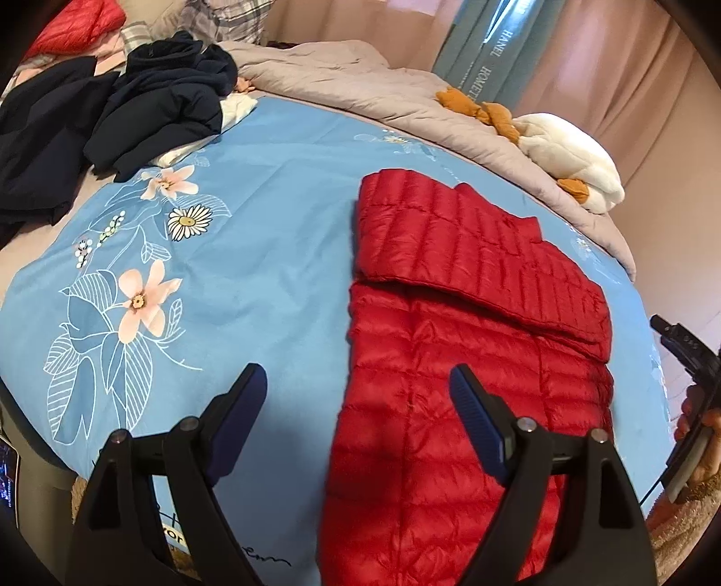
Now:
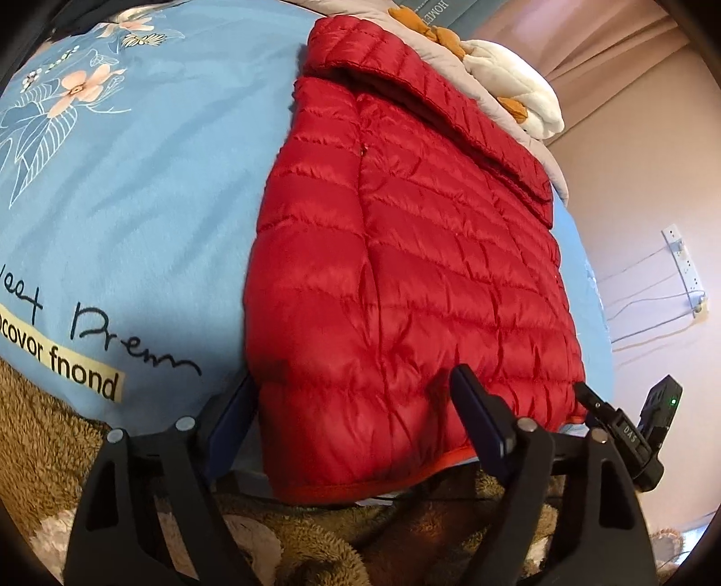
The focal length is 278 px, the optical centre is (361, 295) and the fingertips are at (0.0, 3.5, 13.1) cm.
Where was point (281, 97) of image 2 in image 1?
[337, 322]
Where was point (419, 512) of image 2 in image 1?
out of view
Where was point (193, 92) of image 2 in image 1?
[251, 334]
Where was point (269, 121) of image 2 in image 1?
[328, 365]
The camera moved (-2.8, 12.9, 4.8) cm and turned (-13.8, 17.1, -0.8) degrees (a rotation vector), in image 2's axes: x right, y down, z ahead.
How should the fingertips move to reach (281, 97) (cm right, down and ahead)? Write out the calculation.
Same point in image 1: (337, 322)
Lens distortion: too large to triangulate
Estimated depth ≈ 17.7 cm
Right of the camera ≈ -6.5 cm
Down from the camera ≈ -16.2 cm
Offset = (right, down, depth) − fingertips = (-6.5, -16.2, 17.7) − (0.0, 3.5, 13.1) = (-6.5, -19.7, 4.6) cm
Between the fingers? no
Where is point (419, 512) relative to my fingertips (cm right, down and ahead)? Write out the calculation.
Same point in image 1: out of view, so can't triangulate
Estimated depth ≈ 24.8 cm
Right of the camera ≈ 6.9 cm
Down from the camera ≈ 25.6 cm
Offset = (right, down, depth) − fingertips = (6.9, 25.6, 24.8) − (0.0, 3.5, 13.1) = (6.9, 22.1, 11.7) cm
Between the fingers? no
